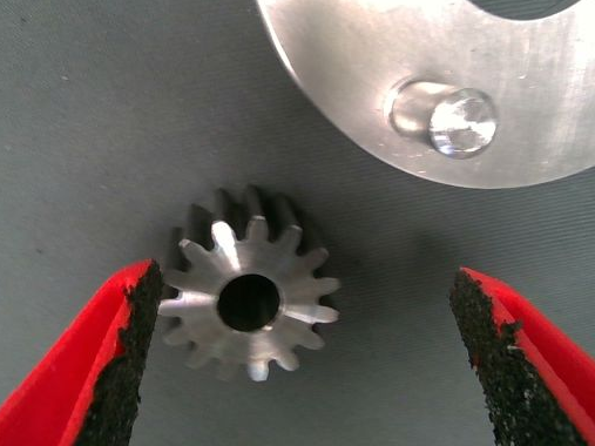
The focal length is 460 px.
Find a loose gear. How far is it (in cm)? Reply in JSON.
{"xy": [248, 298], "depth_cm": 10.6}
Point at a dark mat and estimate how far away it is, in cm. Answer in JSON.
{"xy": [21, 59], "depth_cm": 10.2}
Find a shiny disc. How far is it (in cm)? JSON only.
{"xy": [351, 22], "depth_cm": 10.2}
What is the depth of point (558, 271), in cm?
13.0
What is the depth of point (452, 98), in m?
0.085
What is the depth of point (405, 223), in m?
0.123
